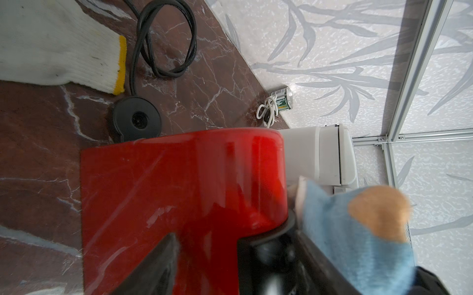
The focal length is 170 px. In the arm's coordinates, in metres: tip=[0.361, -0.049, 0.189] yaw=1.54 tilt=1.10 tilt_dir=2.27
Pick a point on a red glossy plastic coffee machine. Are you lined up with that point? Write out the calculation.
Red glossy plastic coffee machine: pixel (188, 222)
Going straight down, the gripper lands at: (235, 240)
Offset right in the image ≈ -0.016 m
Offset up in the image ≈ 0.010 m
Image right, in the arm's axes = (cos(yaw), sin(yaw)) = (cos(1.54), sin(1.54)) = (0.031, 1.000)
Image up, in the arm's axes = (-sin(yaw), cos(yaw)) = (-1.000, 0.031)
Move = offset right × image right + offset up × image up = -0.016 × (0.031, 1.000) + 0.010 × (-1.000, 0.031) = (-0.010, -0.016) m
Target = tip + move = (0.361, -0.049) + (-0.010, -0.016) = (0.351, -0.065) m
Length of the move = √((-0.010)² + (-0.016)²) = 0.019 m
Lined up (within 0.02 m)? 0.019 < 0.02, so yes
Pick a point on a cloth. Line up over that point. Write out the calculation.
Cloth: pixel (58, 48)
Going straight down, the gripper lands at: (235, 240)
Offset right in the image ≈ -0.064 m
Offset up in the image ≈ 0.150 m
Image right, in the arm's axes = (cos(yaw), sin(yaw)) = (cos(1.54), sin(1.54)) = (0.031, 1.000)
Image up, in the arm's axes = (-sin(yaw), cos(yaw)) = (-1.000, 0.031)
Move = offset right × image right + offset up × image up = -0.064 × (0.031, 1.000) + 0.150 × (-1.000, 0.031) = (-0.152, -0.059) m
Target = tip + move = (0.361, -0.049) + (-0.152, -0.059) = (0.209, -0.108) m
Length of the move = √((-0.152)² + (-0.059)²) = 0.163 m
Lined up to begin with (within 0.02 m)? 0.163 ≥ 0.02, so no
